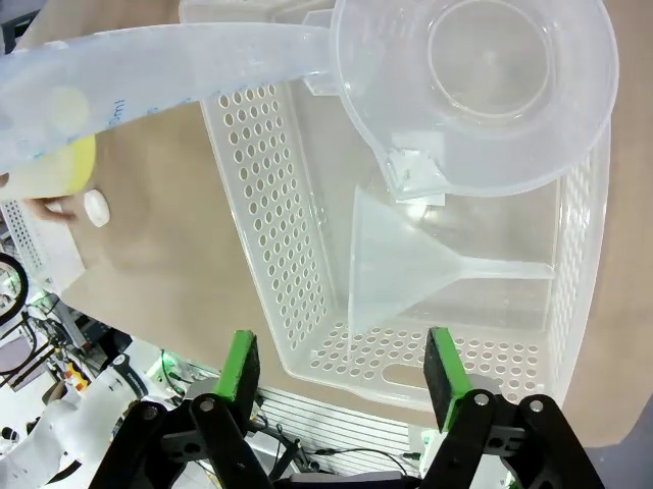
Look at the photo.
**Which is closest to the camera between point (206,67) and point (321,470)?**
Point (206,67).

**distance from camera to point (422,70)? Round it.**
21 cm.

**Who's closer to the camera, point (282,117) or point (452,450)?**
Point (452,450).

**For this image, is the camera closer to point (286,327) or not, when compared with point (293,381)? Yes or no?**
Yes.

